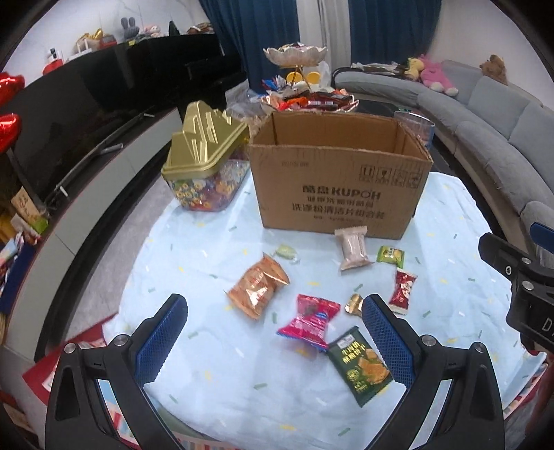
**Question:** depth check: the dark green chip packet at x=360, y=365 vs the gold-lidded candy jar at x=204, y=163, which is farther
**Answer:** The gold-lidded candy jar

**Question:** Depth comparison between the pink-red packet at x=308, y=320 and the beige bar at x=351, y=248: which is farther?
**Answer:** The beige bar

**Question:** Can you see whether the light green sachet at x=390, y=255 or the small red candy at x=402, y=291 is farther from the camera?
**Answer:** The light green sachet

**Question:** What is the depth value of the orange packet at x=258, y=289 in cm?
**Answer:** 25.1 centimeters

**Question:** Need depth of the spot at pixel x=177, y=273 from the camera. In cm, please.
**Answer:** 31.4 centimeters

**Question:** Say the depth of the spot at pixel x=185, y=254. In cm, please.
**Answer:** 33.8 centimeters

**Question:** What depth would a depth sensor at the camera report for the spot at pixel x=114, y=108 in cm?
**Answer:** 101.5 centimeters

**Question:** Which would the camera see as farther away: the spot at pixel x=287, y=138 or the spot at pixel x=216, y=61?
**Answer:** The spot at pixel x=216, y=61

